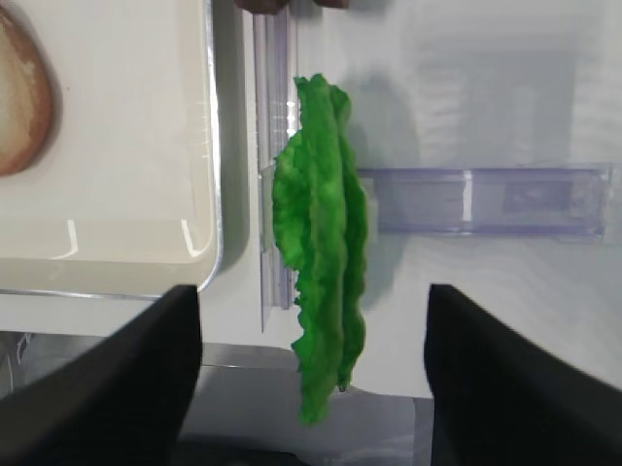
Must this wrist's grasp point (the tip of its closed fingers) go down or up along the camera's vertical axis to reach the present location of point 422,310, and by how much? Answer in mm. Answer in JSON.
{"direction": "down", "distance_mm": 24}

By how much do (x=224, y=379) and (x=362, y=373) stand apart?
320 millimetres

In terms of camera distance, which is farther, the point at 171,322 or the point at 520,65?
the point at 520,65

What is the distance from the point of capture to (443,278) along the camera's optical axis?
0.248m

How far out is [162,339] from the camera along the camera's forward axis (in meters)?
0.095

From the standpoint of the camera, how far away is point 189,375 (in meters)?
0.112

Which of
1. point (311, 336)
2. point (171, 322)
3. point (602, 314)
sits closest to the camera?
point (171, 322)

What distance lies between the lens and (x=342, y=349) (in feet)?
0.535

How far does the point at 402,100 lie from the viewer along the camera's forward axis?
22.8 centimetres

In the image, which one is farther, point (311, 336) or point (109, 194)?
point (109, 194)

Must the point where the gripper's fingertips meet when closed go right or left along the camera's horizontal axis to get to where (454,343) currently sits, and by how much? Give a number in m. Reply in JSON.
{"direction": "right", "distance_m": 0.030}

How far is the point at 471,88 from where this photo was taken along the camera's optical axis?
22.4 cm

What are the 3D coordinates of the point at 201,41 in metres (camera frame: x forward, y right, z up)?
(0.232, -0.054, 0.086)

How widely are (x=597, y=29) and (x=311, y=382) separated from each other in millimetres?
196

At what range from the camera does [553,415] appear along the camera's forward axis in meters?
0.064

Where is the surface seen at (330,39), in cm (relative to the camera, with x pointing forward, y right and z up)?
(22.5, 0.8, 8.5)

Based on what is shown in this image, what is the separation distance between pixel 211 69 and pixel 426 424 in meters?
0.468

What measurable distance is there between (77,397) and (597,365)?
0.263m

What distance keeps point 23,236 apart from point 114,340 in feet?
0.711

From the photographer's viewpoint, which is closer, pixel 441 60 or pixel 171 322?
pixel 171 322

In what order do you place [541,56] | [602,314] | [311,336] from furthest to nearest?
[602,314], [541,56], [311,336]

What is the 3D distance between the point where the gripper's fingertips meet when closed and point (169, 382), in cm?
3.9

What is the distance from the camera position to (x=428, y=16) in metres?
0.218

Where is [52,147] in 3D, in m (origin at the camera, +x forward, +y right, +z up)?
(0.252, -0.137, 0.038)

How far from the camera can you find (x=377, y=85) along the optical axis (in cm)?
22.8

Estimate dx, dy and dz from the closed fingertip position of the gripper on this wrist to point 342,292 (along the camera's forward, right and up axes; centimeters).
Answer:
(3.4, 1.0, 0.1)

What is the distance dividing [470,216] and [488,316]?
5.74 inches
